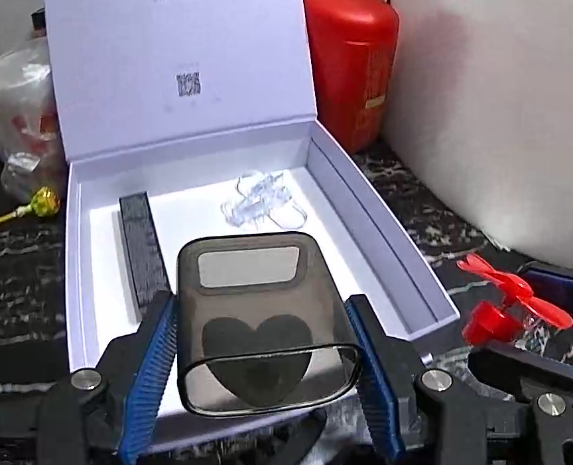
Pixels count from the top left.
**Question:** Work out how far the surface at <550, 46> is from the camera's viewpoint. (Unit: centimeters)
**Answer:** I'd estimate 23 cm.

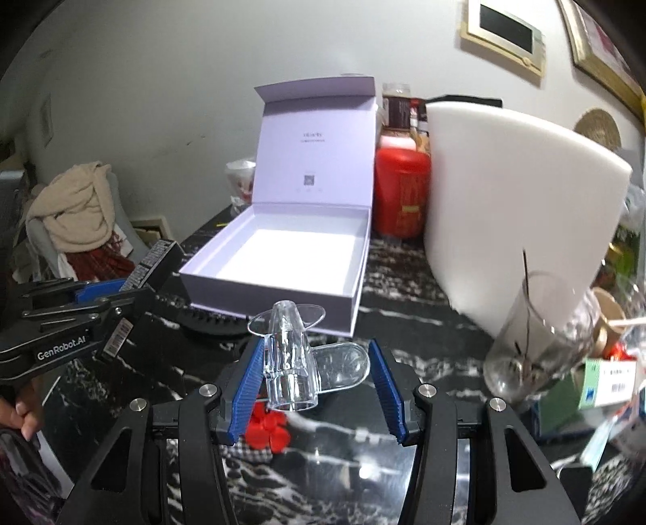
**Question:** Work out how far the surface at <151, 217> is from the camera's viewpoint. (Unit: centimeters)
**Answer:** I'd estimate 89 cm.

